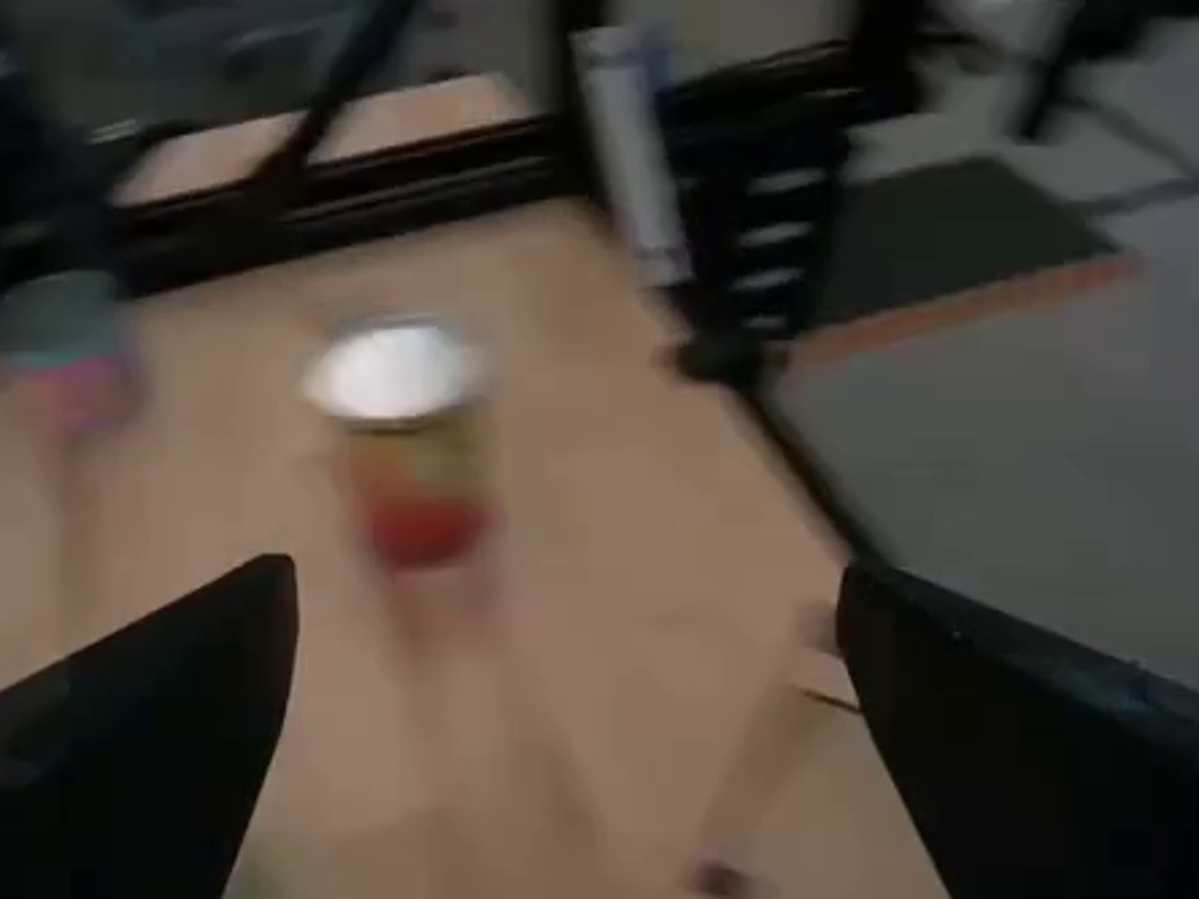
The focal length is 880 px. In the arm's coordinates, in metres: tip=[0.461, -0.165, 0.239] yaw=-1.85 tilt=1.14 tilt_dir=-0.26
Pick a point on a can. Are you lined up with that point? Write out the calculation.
Can: pixel (398, 376)
Spot straight below the gripper: below the picture
Error right in the picture ~ -0.058 m
Error up in the picture ~ 0.199 m
Picture right, in the arm's axes = (cos(yaw), sin(yaw)) = (cos(-1.85), sin(-1.85)) = (-0.276, -0.961)
Picture up, in the arm's axes = (-sin(yaw), cos(yaw)) = (0.961, -0.276)
Move = error right * picture right + error up * picture up = -0.058 * (-0.276, -0.961) + 0.199 * (0.961, -0.276) = (0.207, 0.001) m
New position = tip + move = (0.461, -0.165) + (0.207, 0.001) = (0.668, -0.164) m
Distance to move = sqrt(0.207**2 + 0.001**2) = 0.207 m
Lined up (within 0.02 m)? 0.207 >= 0.02, so no
